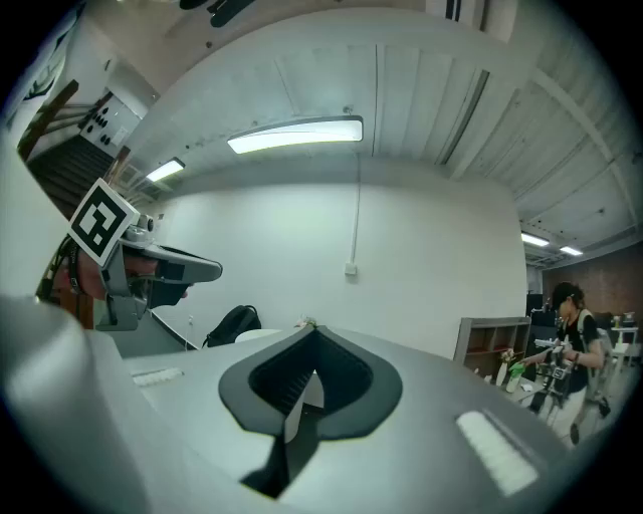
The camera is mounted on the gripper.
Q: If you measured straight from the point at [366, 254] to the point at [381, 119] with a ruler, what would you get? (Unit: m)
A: 1.19 m
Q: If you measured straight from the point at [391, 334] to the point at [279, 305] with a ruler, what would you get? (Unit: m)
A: 0.94 m
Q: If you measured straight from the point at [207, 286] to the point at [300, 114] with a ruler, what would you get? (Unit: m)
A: 1.98 m
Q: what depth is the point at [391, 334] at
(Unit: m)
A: 1.03 m
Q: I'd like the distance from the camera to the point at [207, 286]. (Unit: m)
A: 1.46 m
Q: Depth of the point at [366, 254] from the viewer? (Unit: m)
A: 1.21 m
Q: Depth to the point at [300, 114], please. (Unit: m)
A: 1.09 m
